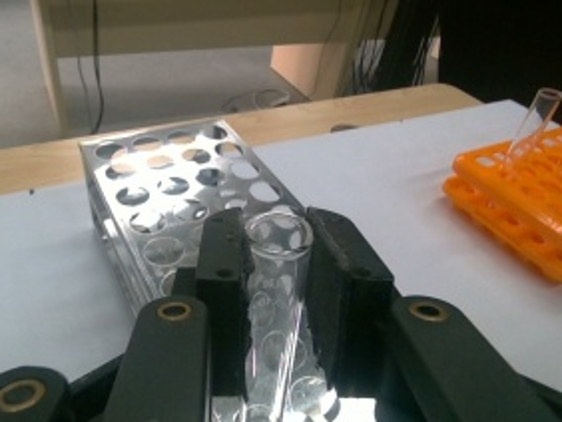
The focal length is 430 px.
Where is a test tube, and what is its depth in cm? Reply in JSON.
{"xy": [547, 98], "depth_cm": 28.9}
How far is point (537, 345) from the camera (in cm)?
28.0
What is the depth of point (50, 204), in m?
0.34
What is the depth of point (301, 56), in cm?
200.2
